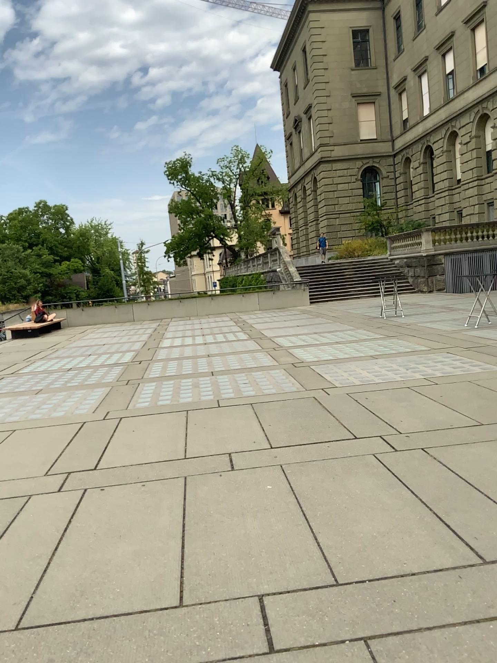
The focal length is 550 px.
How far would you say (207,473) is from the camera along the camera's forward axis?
165 inches

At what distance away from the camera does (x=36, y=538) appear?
10.9 feet

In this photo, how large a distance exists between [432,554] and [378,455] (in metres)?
1.48

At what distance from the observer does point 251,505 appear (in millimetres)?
3574

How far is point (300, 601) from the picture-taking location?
2504 mm

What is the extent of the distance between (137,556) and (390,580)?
1352 millimetres

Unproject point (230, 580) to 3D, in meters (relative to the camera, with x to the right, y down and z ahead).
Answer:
(-0.09, 1.24, 2.72)

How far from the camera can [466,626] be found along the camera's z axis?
7.36 feet

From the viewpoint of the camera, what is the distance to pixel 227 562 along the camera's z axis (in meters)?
2.89

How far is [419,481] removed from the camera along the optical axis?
373cm

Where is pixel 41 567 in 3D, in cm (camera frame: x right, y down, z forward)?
(-113, 129, 299)

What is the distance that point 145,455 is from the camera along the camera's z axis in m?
4.74

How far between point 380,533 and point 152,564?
1.25 m

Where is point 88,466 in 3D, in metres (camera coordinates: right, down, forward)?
(-1.34, 1.13, 4.57)

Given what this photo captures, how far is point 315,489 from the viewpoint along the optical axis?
12.3 ft
